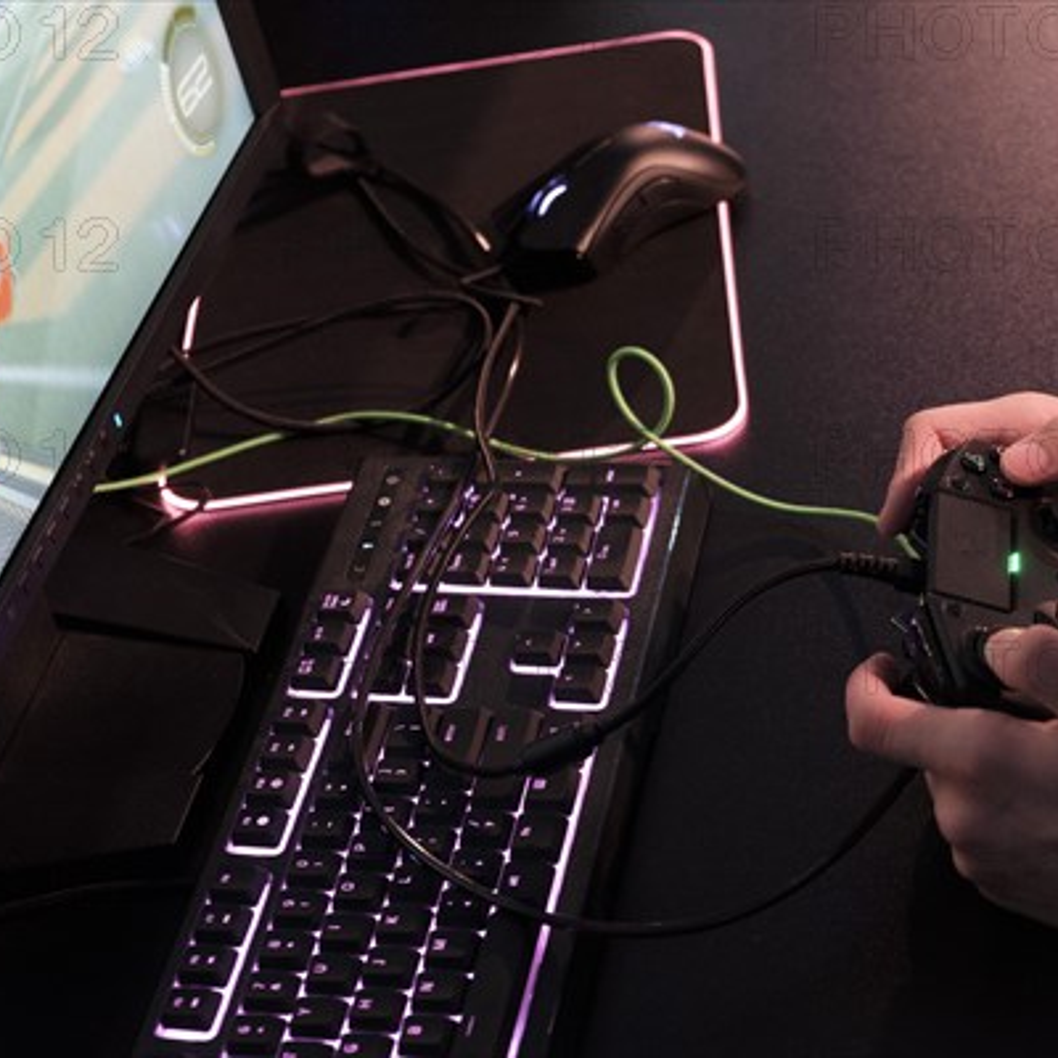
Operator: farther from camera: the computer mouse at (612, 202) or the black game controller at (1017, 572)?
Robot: computer mouse
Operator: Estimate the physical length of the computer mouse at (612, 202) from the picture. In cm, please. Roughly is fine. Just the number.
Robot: 12
